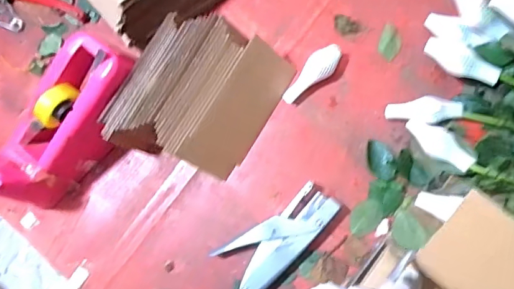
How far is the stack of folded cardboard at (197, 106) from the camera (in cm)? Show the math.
Edges: (224, 16), (141, 151)
Physical size ≈ 18.4 cm
Size in the image = √((224 - 141)² + (151 - 16)²) = 158 px
Focal length ≈ 460 px
Distance = focal length · physical size / size in the image = 460 · 18.4 / 158 = 53.6 cm
